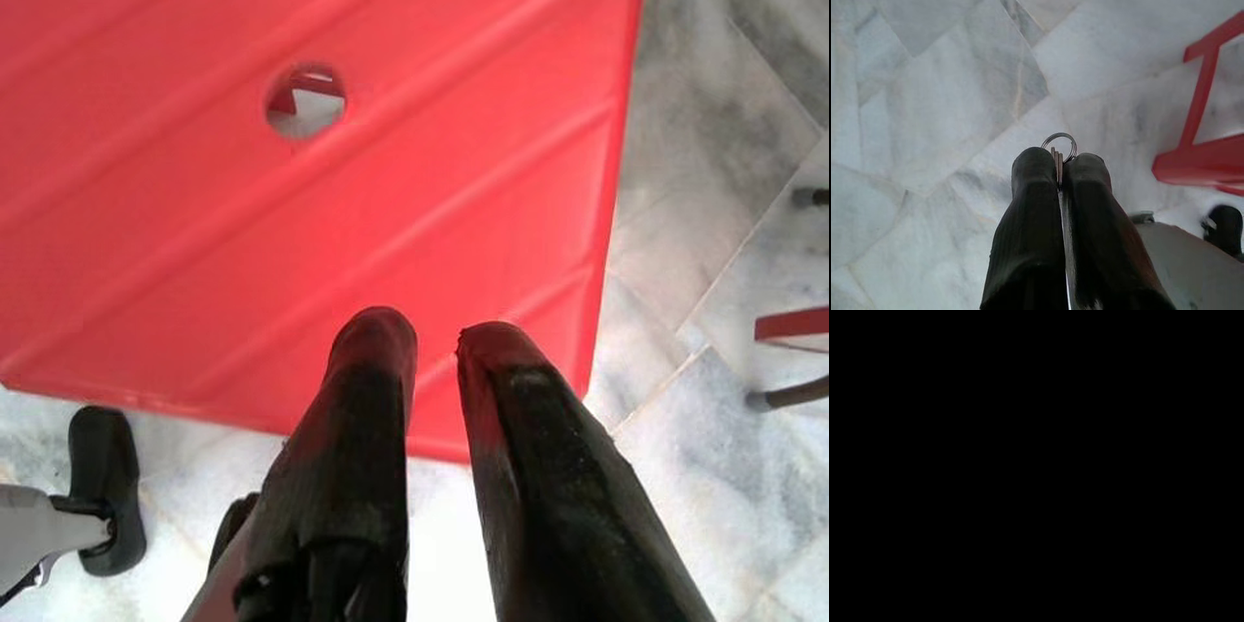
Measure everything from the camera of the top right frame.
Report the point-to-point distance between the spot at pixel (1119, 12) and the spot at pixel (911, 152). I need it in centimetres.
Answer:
67.1 cm
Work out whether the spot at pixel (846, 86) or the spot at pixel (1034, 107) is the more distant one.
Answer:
the spot at pixel (846, 86)
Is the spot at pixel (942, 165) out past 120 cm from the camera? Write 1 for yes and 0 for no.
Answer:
0
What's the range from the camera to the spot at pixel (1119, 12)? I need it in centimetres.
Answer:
65.4 cm
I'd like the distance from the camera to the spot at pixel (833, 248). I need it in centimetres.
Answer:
77.1 cm
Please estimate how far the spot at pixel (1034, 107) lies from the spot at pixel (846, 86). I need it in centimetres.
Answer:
59.1 cm
